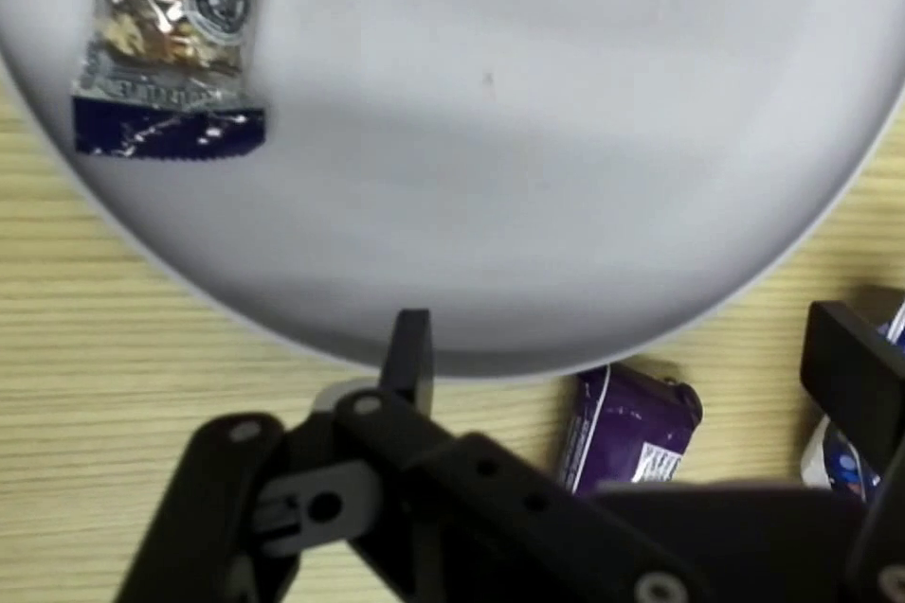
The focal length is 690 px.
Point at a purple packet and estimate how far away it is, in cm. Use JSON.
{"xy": [629, 432], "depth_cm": 22.4}
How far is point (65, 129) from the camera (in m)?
0.177
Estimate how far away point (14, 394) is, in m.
0.203
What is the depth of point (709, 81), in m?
0.214
